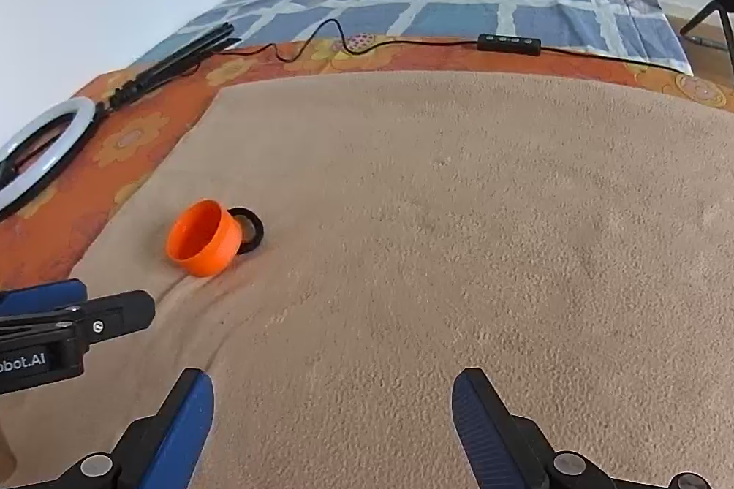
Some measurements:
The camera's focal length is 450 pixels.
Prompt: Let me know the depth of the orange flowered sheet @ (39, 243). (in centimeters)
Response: 39.0 centimeters

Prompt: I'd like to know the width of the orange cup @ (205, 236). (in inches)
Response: 2.4 inches

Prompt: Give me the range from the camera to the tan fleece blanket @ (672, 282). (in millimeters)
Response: 194 millimeters

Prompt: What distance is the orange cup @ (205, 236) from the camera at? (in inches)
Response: 11.1 inches

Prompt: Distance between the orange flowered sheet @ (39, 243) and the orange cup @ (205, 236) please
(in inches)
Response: 9.6 inches

